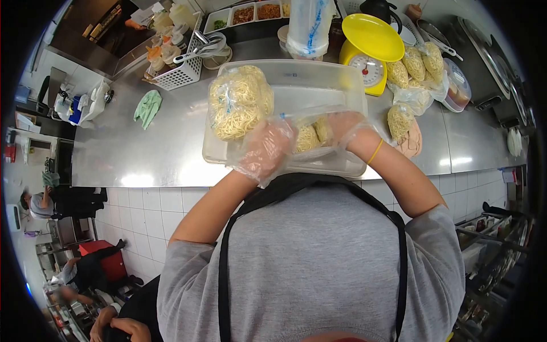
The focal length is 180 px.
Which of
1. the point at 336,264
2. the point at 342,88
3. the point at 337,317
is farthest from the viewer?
the point at 342,88

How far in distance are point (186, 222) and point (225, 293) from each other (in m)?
0.186

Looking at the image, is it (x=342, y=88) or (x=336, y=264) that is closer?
(x=336, y=264)

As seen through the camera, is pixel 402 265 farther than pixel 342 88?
No

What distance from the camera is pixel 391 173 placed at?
23.0cm

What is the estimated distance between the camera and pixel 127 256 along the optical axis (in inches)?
63.03

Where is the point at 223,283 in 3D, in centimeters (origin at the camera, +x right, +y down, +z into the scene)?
(-4.9, 10.9, 14.4)

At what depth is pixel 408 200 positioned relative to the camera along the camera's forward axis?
22.1cm

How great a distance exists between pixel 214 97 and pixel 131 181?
202.2 cm

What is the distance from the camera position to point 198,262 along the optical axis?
8.06 inches

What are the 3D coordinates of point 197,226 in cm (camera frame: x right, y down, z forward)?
(-13.2, 9.2, 27.5)

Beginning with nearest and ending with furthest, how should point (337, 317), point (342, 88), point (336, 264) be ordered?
point (337, 317) → point (336, 264) → point (342, 88)

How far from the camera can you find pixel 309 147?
0.376m

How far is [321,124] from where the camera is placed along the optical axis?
373mm

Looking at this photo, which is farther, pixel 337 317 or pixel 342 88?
pixel 342 88

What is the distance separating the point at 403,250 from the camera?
5.33 inches

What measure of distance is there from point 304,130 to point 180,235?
336 mm

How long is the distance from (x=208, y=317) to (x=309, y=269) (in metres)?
0.115

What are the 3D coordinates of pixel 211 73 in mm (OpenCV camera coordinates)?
(-211, -342, 502)

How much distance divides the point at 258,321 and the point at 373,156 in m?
0.265

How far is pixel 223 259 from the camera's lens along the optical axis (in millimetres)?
165

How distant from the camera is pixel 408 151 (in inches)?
15.07

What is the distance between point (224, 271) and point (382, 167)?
0.261m
